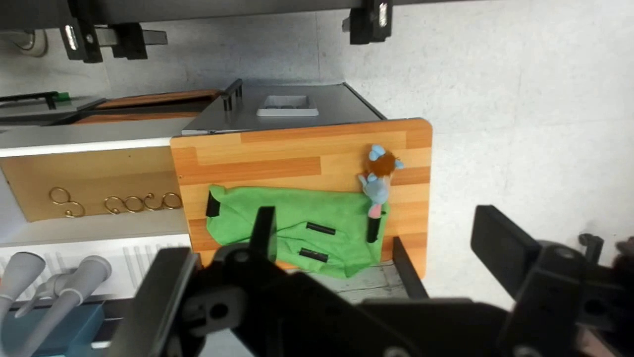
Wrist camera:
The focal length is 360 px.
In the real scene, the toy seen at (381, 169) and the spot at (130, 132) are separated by 15.9 inches, point to point.
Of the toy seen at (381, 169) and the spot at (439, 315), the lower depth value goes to the spot at (439, 315).
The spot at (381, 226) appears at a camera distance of 22.3 inches.
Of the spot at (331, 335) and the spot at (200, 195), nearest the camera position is the spot at (331, 335).
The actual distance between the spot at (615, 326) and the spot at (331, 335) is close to 3.9 inches.
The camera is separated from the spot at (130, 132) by 23.1 inches.
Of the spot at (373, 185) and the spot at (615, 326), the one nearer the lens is the spot at (615, 326).
